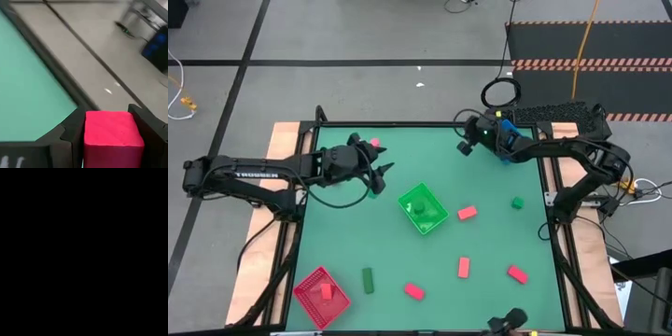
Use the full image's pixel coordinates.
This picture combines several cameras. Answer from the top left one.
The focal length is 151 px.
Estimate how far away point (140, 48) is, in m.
2.33
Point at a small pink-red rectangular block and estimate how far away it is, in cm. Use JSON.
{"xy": [113, 136], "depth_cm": 7.6}
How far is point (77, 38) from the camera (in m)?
1.79
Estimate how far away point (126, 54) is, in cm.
206.3
